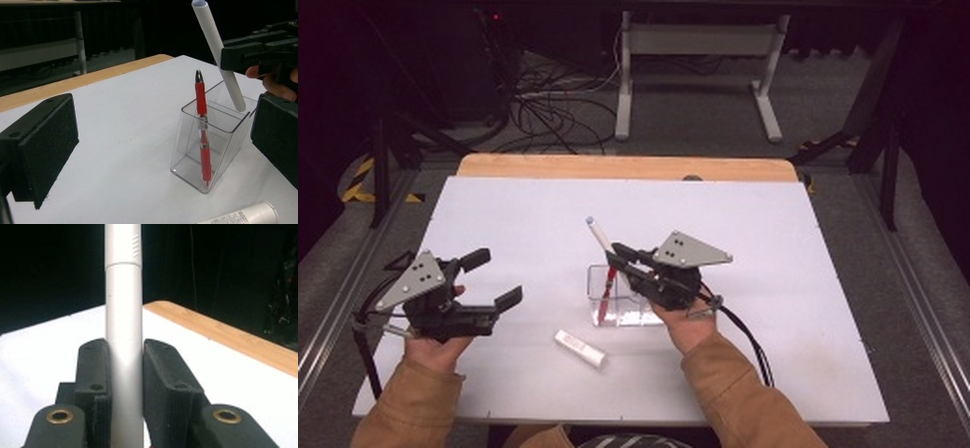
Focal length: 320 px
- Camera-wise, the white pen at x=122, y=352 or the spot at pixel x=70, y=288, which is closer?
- The white pen at x=122, y=352
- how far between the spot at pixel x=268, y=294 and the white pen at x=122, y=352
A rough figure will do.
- 1622 millimeters
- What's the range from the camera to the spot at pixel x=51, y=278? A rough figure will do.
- 1103 millimeters
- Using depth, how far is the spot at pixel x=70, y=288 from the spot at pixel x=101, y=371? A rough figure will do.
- 1161 millimeters
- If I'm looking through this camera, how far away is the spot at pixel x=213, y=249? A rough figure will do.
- 1614 millimeters
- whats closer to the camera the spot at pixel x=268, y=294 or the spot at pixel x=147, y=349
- The spot at pixel x=147, y=349
